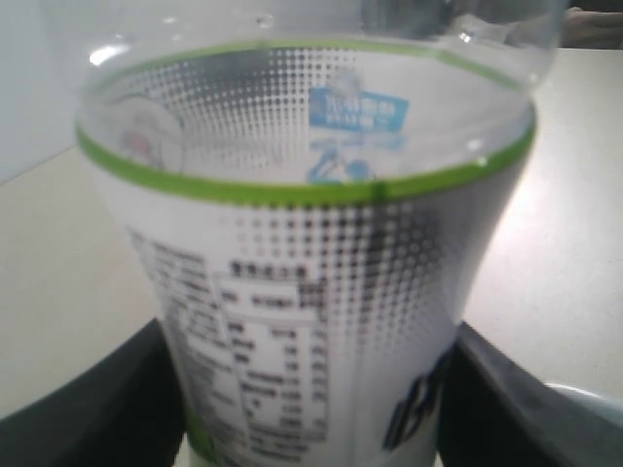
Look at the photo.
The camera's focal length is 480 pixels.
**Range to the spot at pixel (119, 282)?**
Maybe 25 centimeters.

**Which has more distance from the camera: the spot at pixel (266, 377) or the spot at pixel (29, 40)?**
The spot at pixel (29, 40) lies farther out.

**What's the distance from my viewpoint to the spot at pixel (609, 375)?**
It's 18 centimeters away.

